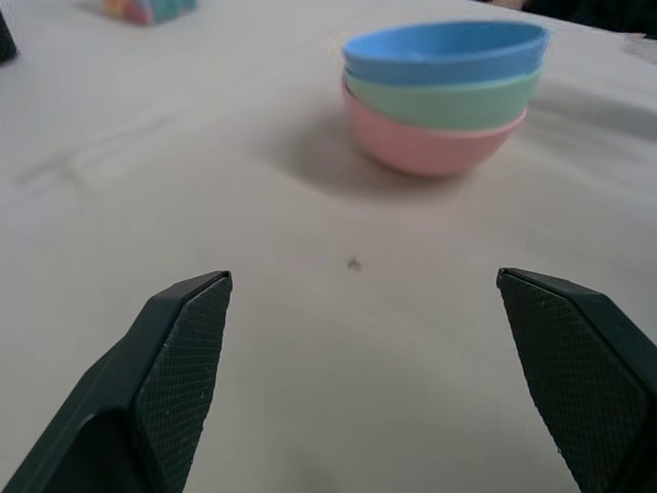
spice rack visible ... False.
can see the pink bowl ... True.
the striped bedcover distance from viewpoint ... Striped bedcover not visible.
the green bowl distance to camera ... 9 in.
